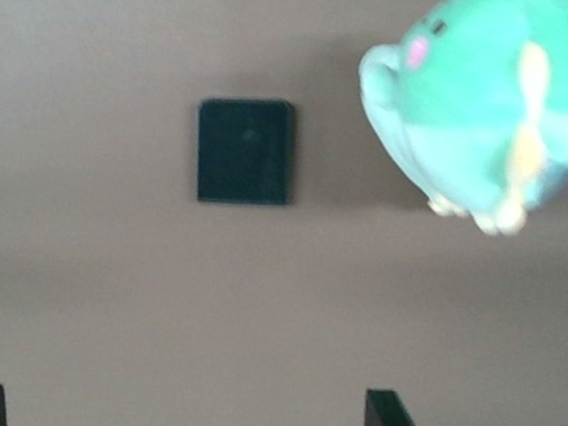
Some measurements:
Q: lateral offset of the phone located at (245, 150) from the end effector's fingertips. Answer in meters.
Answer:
0.025 m to the right.
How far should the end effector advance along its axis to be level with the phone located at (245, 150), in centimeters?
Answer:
32.1 cm forward.
